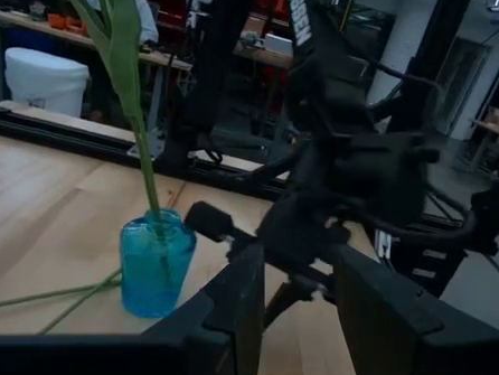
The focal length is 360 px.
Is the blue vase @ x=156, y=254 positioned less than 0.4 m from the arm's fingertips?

Yes.

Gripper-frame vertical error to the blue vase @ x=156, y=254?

Down 0.096 m.

